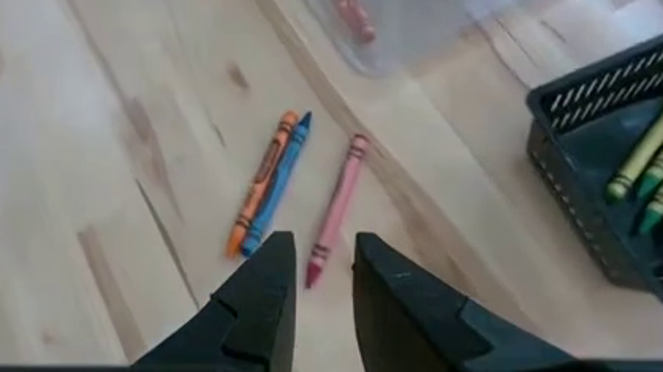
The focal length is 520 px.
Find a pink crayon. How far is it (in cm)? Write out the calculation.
Position in the image: (334, 208)
Edges: (309, 286), (363, 136)
Span in the image = √((363 - 309)² + (286 - 136)²) = 159 px
Physical span ≈ 8.9 cm
Distance = focal length · physical span / span in the image = 520 · 8.9 / 159 = 29.1 cm
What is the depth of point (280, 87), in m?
0.318
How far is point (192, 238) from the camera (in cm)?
28.8
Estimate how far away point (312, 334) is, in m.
0.264
